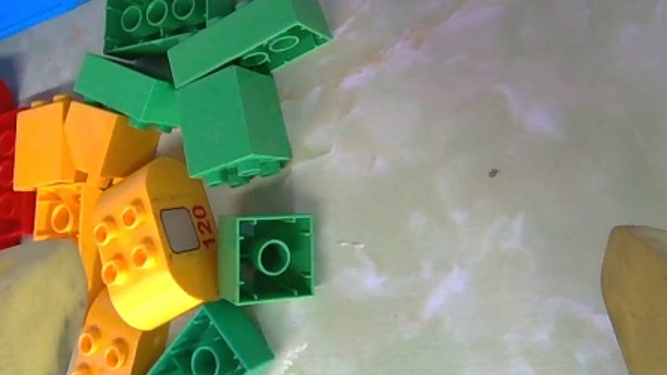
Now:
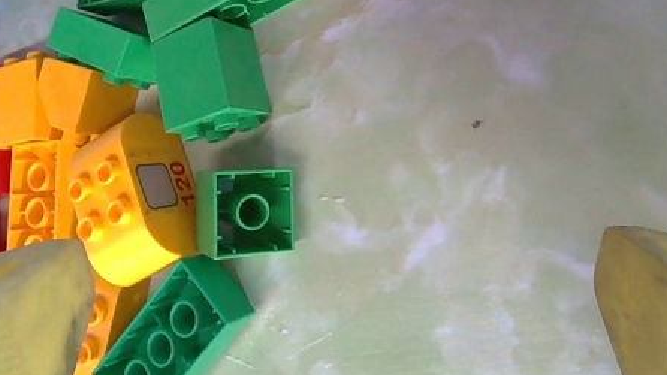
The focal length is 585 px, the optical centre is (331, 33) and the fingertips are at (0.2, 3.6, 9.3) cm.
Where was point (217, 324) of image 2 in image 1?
[237, 370]
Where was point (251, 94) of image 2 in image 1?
[273, 140]
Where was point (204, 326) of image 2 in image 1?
[224, 371]
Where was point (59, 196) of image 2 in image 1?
[82, 238]
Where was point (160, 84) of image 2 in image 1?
[185, 130]
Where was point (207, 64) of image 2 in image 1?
[230, 111]
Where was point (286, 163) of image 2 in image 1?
[306, 209]
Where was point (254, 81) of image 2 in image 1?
[276, 127]
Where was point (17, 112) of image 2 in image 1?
[42, 154]
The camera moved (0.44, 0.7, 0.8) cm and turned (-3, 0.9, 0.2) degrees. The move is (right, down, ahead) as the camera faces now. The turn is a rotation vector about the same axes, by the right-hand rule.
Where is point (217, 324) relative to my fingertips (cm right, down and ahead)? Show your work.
In image 1: (237, 370)
Lens distortion: small, but the shift is too small to rely on once the turn is undone
Depth ≈ 22.2 cm
Right of the camera ≈ -4.4 cm
Down from the camera ≈ 11.2 cm
Offset = (right, down, depth) - fingertips = (-4.4, 11.2, 22.2) - (0.2, 3.6, 9.3) = (-4.6, 7.6, 12.9) cm
Would closing now pinch that exact spot? no
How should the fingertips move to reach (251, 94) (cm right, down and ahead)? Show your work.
In image 1: (273, 140)
Lens distortion: small
Corrected for the turn = (273, 140) rotated by (3, -0.9, -0.2) degrees = (265, 109)
Parallax in y = 109 - 94 = 15 px
Pixels from centre = 109 - 33 = 76 px
Depth = (focal length × move down - pixels from centre × move ahead) / parallax = (585 × 0.7 - 76 × 0.8) / 15 = (409.5 - 60.8) / 15 = 348.7 / 15 = 23.2 cm
Right of the camera = (x - centre x) × depth / focal length = (251 - 331) × 23.2 / 585 = -3.2 cm
Down from the camera = (y - centre y) × depth / focal length = (94 - 33) × 23.2 / 585 = 2.4 cm
Offset = (right, down, depth) - fingertips = (-3.2, 2.4, 23.2) - (0.2, 3.6, 9.3) = (-3.4, -1.2, 13.9) cm
Would closing now pinch that exact spot? no
